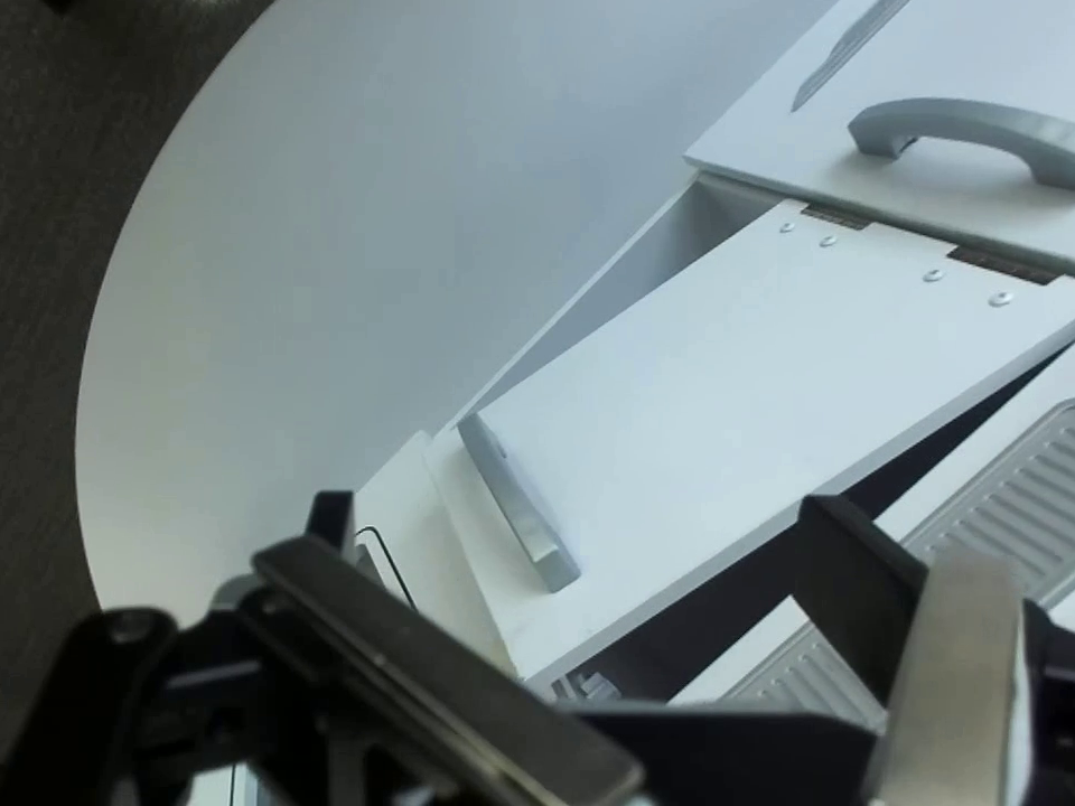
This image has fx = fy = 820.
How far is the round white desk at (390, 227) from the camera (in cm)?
54.6
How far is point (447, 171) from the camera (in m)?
0.548
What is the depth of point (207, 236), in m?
0.530
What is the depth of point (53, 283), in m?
1.224
